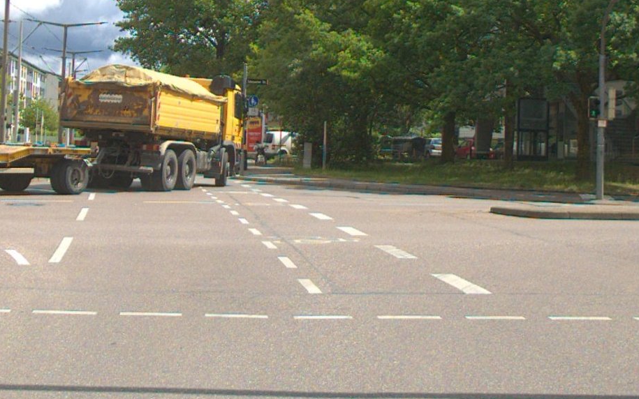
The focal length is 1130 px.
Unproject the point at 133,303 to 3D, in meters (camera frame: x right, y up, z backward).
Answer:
(-1.62, -0.86, -9.78)

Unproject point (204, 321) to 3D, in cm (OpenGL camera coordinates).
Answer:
(-86, -88, -850)

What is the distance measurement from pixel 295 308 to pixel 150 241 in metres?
5.48

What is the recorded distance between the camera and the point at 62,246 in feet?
44.9

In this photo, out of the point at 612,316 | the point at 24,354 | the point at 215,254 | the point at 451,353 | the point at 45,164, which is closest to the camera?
the point at 24,354

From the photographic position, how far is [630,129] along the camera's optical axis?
52.3m

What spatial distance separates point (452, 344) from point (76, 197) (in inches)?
700

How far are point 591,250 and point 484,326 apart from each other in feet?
21.6

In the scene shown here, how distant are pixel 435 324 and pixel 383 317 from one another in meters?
0.50

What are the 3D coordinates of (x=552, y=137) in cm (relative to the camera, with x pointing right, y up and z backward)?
(1330, 342, -6574)

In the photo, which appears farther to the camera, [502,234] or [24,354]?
[502,234]

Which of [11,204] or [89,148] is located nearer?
[11,204]

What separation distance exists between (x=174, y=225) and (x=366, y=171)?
26.7 meters

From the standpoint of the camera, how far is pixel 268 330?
8401mm

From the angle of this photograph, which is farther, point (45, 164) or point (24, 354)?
point (45, 164)

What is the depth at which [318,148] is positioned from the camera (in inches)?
1896

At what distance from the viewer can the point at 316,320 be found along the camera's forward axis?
896 cm

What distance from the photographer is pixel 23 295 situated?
980cm

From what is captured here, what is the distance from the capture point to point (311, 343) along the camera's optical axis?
8.02m

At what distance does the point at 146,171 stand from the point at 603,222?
40.8 ft

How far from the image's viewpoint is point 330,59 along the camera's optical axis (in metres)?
43.1

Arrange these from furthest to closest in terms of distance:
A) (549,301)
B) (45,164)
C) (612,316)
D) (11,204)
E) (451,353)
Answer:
(45,164)
(11,204)
(549,301)
(612,316)
(451,353)

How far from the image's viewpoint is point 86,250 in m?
13.5
